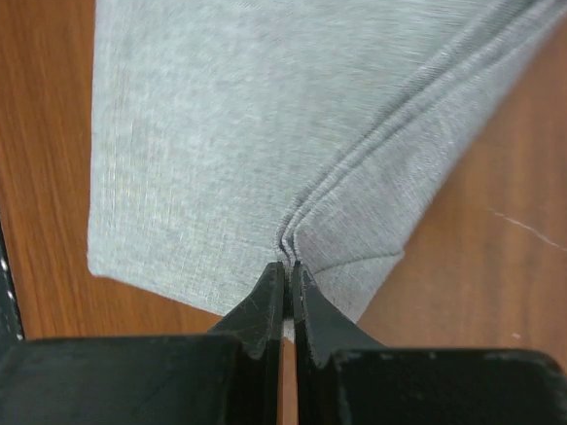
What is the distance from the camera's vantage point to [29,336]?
28.9 centimetres

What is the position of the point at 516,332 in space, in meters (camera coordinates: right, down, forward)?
(0.126, 0.064, 0.199)

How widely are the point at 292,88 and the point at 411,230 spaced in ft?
0.320

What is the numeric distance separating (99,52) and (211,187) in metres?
0.104

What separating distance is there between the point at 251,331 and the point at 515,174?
16.6cm

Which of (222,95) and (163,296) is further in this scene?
(163,296)

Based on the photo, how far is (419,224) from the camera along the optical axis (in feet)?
0.661

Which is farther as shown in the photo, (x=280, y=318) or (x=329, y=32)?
(x=329, y=32)

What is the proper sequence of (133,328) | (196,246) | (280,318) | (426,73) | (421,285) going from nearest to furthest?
1. (280,318)
2. (426,73)
3. (421,285)
4. (196,246)
5. (133,328)

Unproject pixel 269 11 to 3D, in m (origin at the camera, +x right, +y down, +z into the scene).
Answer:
(-0.007, -0.102, 0.197)

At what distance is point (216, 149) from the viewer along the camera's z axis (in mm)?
219

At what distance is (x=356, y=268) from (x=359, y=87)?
0.301 feet

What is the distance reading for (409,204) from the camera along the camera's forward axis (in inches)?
7.43

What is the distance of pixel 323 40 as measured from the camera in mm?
194

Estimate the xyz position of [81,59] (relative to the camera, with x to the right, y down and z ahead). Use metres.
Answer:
(-0.121, -0.092, 0.234)

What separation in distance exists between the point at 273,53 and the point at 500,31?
10.7cm

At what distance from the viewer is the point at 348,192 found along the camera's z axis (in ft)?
0.606

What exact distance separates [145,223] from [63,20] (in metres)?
0.129

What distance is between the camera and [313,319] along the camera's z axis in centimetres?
8.8

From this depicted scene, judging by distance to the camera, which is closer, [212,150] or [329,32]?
[329,32]

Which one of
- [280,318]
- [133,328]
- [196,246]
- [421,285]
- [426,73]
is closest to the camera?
[280,318]

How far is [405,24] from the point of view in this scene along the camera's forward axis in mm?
183

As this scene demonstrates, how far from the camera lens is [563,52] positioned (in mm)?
172
